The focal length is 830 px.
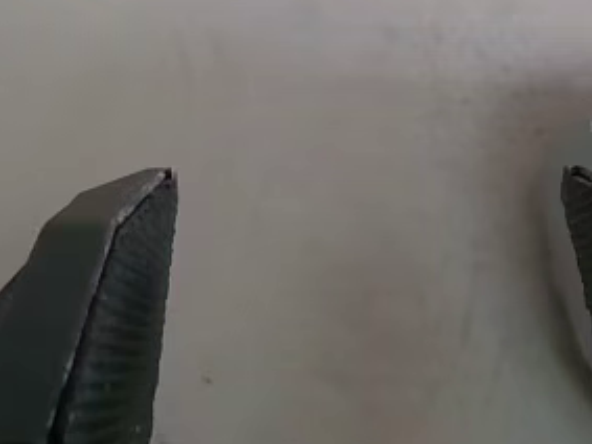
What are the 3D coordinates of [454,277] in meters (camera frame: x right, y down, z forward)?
(0.029, 0.010, 0.150)

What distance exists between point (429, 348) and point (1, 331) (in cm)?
8.9

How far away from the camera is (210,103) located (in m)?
0.16

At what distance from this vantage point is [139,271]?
0.271 feet

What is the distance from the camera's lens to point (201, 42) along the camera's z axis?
168mm

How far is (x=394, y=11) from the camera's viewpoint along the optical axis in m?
0.18

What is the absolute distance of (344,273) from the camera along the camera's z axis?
5.74 inches

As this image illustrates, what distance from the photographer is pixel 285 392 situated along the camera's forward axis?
13.1 cm

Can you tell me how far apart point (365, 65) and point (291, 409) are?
0.252ft

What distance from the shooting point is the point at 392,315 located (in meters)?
0.14

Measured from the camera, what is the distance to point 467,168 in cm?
16.4

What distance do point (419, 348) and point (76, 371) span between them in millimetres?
87

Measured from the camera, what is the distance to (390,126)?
166 millimetres

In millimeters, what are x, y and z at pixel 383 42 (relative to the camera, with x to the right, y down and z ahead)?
(20, -40, 177)

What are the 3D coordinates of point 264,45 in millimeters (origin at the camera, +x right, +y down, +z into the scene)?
(-6, -38, 171)
